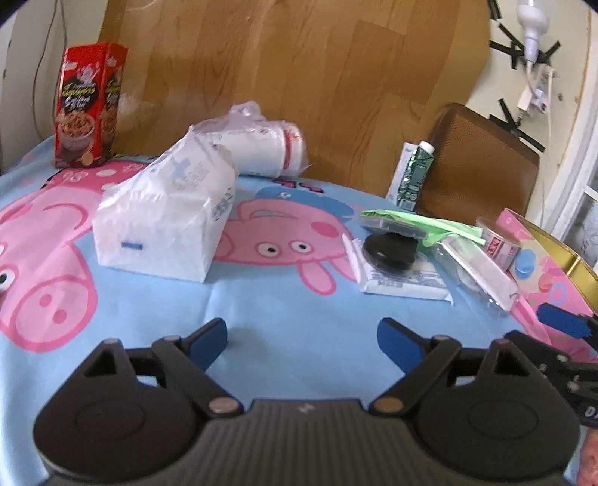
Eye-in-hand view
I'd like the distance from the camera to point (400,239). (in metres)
Point (400,239) sits about 0.265 m away.
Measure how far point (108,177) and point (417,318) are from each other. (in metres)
Best guess: 0.388 m.
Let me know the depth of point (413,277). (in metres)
That's 0.240 m.
